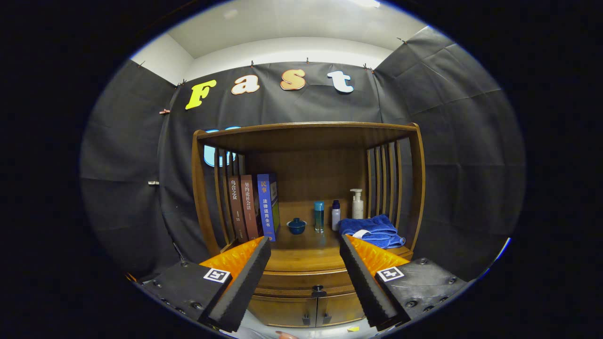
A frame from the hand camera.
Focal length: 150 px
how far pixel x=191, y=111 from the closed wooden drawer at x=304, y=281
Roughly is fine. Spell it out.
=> One hundred twenty-five centimetres.
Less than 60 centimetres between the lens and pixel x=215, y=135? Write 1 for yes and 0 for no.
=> 1
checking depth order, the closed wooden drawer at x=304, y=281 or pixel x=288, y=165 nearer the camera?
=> The closed wooden drawer at x=304, y=281.
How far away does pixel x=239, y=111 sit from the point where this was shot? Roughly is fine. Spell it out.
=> Eighty-three centimetres.
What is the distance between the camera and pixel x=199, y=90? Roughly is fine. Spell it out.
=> Seventy-nine centimetres.
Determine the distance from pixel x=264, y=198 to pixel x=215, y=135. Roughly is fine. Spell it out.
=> Twenty-nine centimetres.
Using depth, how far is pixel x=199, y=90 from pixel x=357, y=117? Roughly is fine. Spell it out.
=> One hundred twenty centimetres.
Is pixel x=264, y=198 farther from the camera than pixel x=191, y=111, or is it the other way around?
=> Pixel x=191, y=111.
